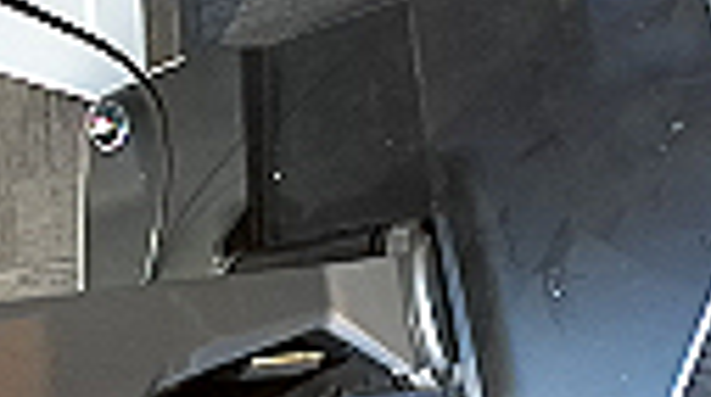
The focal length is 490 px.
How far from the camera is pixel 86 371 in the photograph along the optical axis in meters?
0.128

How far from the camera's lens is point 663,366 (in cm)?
33.0

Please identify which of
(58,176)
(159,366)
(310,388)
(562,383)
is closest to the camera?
(159,366)

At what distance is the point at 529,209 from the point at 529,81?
0.109 meters

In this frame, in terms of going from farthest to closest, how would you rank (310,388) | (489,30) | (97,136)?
(97,136) > (489,30) > (310,388)

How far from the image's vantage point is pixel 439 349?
0.325 meters

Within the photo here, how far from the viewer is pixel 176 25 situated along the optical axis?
0.904 m

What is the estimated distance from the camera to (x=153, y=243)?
522mm

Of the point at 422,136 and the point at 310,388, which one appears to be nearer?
the point at 310,388

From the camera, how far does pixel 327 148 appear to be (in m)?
0.503

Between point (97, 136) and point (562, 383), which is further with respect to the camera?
point (97, 136)

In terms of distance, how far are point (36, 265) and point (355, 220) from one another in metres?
0.846

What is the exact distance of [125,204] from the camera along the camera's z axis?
0.554m

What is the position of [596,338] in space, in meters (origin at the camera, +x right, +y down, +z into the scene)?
(0.177, 0.103, 0.350)

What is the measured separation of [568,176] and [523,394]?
17.2 cm

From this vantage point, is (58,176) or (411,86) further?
(58,176)

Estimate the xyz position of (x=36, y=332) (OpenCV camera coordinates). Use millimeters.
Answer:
(-78, 33, 121)

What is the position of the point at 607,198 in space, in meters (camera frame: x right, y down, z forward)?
(0.192, 0.000, 0.365)

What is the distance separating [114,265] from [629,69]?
0.537 m

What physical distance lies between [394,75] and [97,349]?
1.359 feet

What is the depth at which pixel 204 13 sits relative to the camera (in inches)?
34.73

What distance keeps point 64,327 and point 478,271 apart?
0.318 meters

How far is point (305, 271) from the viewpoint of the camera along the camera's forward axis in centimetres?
24.0
